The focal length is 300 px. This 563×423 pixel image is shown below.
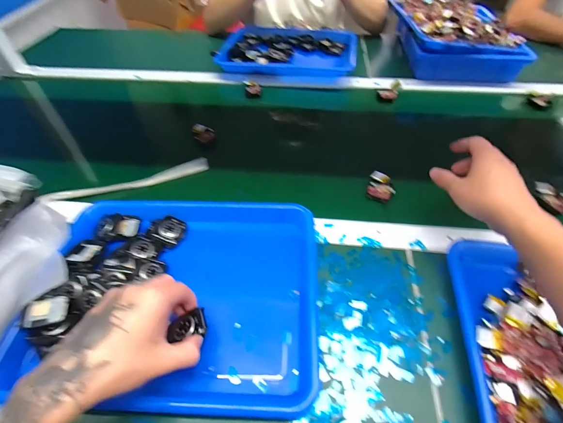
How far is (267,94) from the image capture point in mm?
669

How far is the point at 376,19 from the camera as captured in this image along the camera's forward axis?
2.585ft

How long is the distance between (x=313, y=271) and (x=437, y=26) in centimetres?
62.6

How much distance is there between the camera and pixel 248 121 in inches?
44.51

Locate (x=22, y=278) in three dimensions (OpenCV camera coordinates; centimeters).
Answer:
(-29.4, 7.6, 33.5)

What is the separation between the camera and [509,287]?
0.360m

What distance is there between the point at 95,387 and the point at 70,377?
19 mm

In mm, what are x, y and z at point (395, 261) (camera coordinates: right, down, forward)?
(152, 67, 393)

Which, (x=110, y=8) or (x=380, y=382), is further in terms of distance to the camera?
(x=110, y=8)

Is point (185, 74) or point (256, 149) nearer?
point (185, 74)

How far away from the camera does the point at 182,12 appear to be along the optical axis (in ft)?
5.173

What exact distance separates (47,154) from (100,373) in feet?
2.883

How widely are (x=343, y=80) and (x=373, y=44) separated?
28.9 cm

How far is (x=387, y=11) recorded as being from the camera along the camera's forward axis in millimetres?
818

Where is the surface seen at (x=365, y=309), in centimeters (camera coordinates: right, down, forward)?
(10.0, 11.7, 35.4)

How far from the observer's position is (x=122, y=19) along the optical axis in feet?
5.388

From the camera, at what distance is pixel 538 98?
2.051ft

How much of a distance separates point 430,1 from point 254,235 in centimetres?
74.5

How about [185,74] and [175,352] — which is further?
[185,74]

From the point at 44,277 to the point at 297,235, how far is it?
0.312 meters

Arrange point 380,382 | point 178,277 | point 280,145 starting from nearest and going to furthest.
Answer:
point 380,382
point 178,277
point 280,145

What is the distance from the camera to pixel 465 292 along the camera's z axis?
34.0cm

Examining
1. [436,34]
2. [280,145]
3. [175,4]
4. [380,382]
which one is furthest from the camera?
[175,4]
